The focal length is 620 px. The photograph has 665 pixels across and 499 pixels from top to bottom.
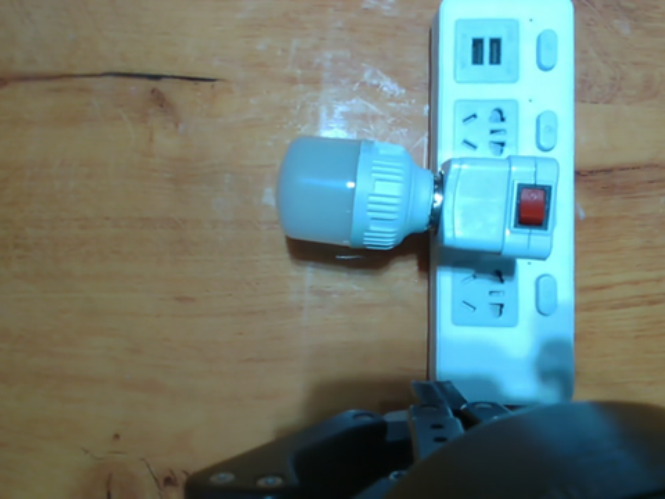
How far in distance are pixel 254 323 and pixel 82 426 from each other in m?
0.11

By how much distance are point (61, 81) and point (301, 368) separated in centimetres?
21.5

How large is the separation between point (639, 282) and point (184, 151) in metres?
0.27

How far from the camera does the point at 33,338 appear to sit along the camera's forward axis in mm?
358

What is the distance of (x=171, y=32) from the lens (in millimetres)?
362

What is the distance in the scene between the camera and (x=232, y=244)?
35.8 centimetres

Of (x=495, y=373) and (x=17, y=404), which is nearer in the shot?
(x=495, y=373)

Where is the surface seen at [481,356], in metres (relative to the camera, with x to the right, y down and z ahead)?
(0.076, 0.055, 0.322)

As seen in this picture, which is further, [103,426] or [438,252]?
[103,426]

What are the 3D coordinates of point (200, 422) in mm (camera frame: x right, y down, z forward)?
(-75, 98, 355)

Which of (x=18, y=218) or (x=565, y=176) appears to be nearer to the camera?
(x=565, y=176)

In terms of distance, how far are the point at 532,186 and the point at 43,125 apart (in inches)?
10.75

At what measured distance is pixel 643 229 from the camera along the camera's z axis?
0.35m

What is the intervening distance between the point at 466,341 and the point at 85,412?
0.711 feet

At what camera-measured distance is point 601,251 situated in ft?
1.16

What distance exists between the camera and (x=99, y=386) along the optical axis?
14.02 inches

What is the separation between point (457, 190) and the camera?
0.872 ft

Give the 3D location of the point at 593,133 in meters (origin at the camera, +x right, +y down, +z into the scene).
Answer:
(0.147, -0.065, 0.355)

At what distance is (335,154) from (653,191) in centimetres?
19.6

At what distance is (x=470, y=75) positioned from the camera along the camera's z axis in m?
0.33

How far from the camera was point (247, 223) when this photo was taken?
1.175ft
